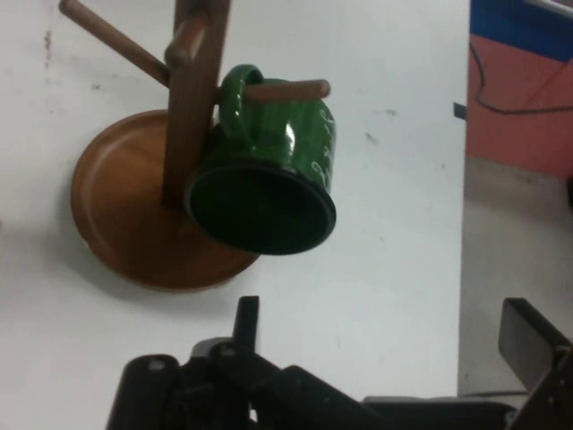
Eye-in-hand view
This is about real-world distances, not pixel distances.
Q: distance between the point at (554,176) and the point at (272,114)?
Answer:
120.6cm
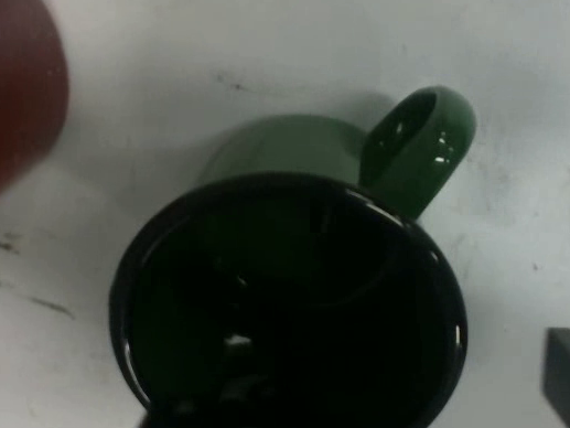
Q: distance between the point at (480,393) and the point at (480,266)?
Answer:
5.8cm
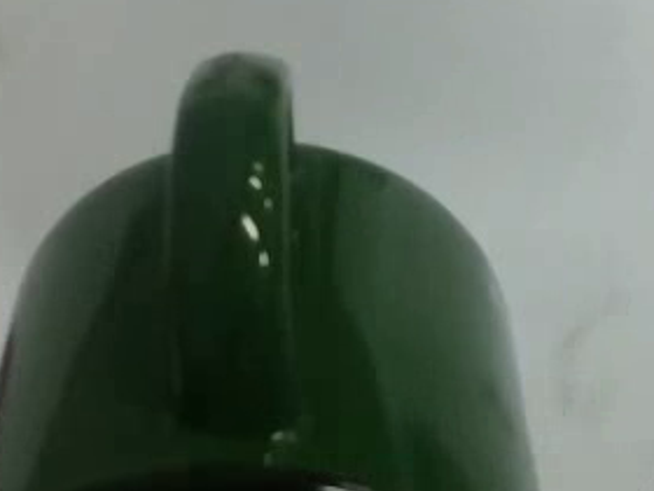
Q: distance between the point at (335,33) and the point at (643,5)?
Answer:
7.5cm
